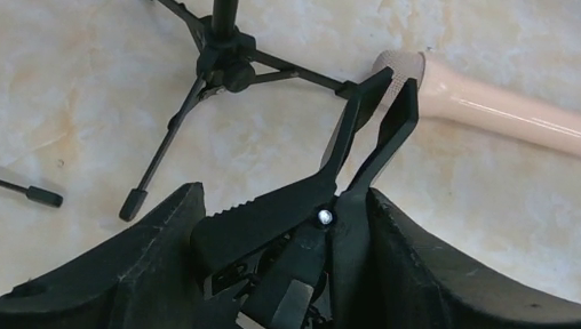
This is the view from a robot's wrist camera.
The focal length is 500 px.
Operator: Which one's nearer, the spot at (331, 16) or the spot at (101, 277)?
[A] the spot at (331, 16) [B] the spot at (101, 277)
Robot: B
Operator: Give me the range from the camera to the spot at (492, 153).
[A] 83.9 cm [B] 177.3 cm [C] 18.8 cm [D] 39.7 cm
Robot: D
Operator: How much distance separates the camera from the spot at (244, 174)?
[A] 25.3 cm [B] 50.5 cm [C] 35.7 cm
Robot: C
